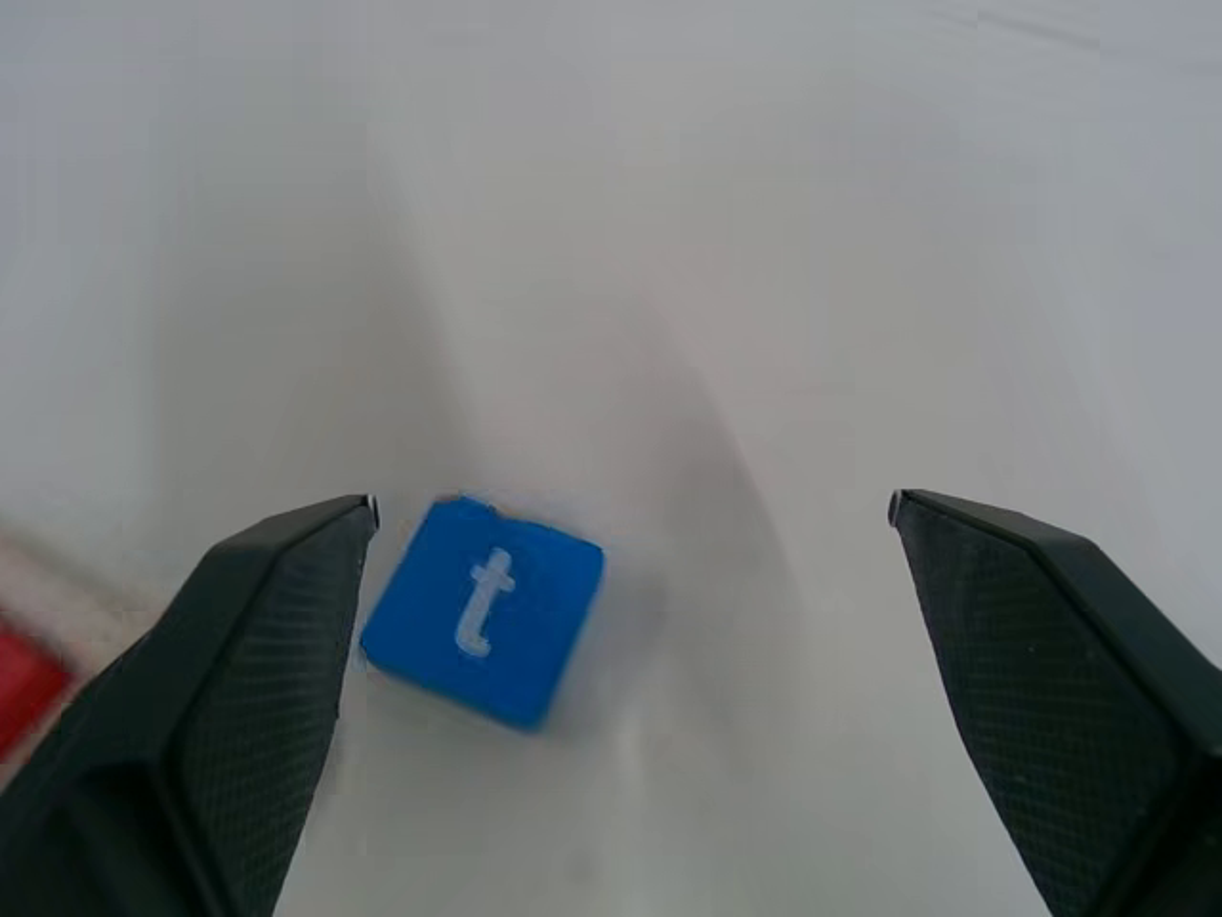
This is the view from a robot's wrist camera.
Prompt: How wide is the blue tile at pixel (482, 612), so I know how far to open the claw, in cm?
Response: Just about 3.0 centimetres.

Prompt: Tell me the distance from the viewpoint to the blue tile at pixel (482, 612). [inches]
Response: Looks like 4.6 inches.

